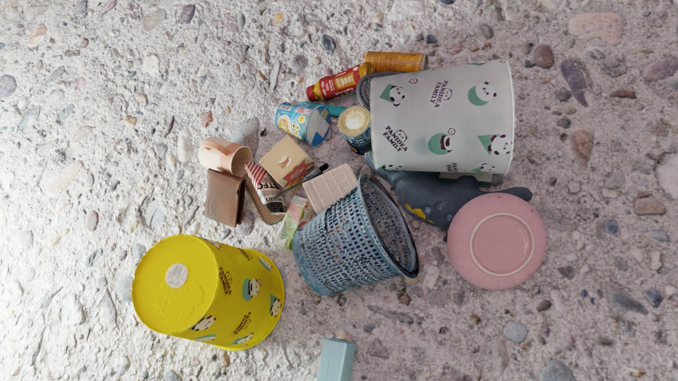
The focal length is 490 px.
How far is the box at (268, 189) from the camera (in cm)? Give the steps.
Endpoints: (252, 161), (281, 218)
Actual size ≈ 15.3 cm
Size in the image = √((281 − 252)² + (218 − 161)²) = 64 px
Depth = focal length × actual size ÷ size in the image = 490 × 15.3 ÷ 64 = 117.1 cm
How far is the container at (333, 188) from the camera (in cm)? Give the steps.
Endpoints: (309, 199), (355, 175)
Actual size ≈ 11.6 cm
Size in the image = √((355 − 309)² + (199 − 175)²) = 52 px
Depth = focal length × actual size ÷ size in the image = 490 × 11.6 ÷ 52 = 109.3 cm
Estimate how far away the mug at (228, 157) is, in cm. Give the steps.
Endpoints: (200, 145), (252, 160)
Actual size ≈ 13.0 cm
Size in the image = √((252 − 200)² + (160 − 145)²) = 54 px
Depth = focal length × actual size ÷ size in the image = 490 × 13.0 ÷ 54 = 118.0 cm
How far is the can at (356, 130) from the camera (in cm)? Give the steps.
Endpoints: (358, 105), (358, 154)
Actual size ≈ 11.0 cm
Size in the image = 154 − 105 = 49 px
Depth = focal length × actual size ÷ size in the image = 490 × 11.0 ÷ 49 = 110.0 cm
